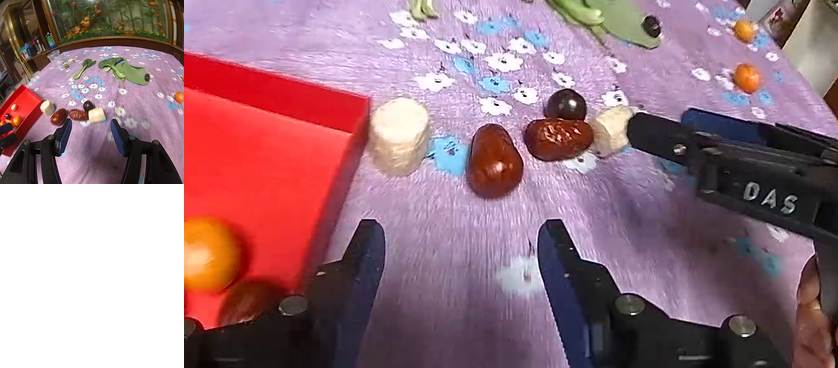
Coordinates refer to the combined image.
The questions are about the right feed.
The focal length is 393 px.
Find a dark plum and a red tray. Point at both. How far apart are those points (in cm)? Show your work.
Dark plum: at (565, 105), depth ~ 25.4 cm
Red tray: at (233, 79), depth ~ 21.3 cm
Difference in the image plane ~ 21.1 cm
Depth difference = 25.4 - 21.3 = 4.1 cm
Straight-line distance = sqrt(difference in the image plane**2 + depth difference**2) = sqrt(21.1**2 + 4.1**2) = 21.5 cm
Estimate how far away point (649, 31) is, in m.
0.384
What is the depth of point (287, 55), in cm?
27.3
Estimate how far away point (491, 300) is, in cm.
17.8
